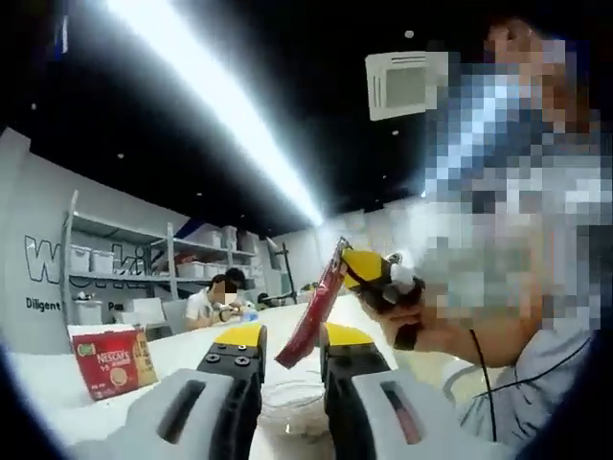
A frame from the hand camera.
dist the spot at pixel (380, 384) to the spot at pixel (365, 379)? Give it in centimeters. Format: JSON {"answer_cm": 0.7}
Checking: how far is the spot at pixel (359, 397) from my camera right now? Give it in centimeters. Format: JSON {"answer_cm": 5.1}
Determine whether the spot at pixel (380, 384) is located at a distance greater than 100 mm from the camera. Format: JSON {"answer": false}
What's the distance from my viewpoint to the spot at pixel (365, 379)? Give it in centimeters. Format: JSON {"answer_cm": 5.7}
